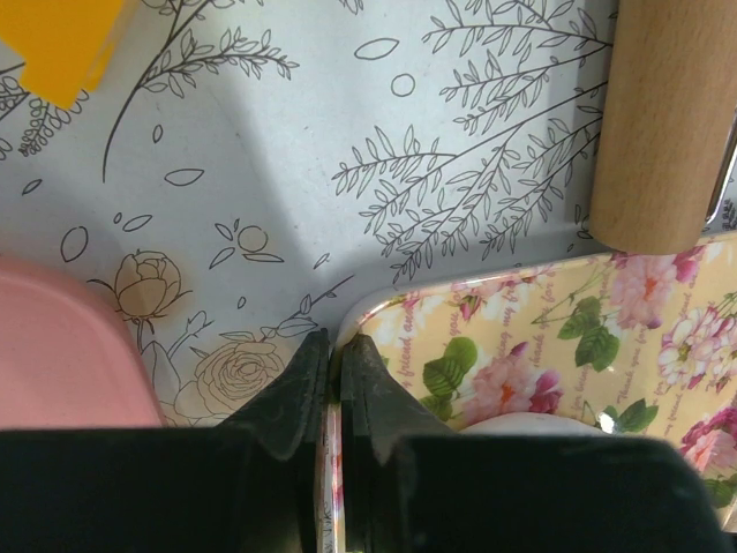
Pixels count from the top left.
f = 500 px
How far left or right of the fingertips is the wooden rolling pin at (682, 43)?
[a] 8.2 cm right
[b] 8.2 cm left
[a] 8.2 cm right
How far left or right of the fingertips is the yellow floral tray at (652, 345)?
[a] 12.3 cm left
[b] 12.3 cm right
[b] 12.3 cm right
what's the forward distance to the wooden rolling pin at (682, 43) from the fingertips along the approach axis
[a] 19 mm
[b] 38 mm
[b] 38 mm
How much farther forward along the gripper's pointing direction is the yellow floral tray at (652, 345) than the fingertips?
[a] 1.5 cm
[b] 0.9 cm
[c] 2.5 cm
[c] 2.5 cm
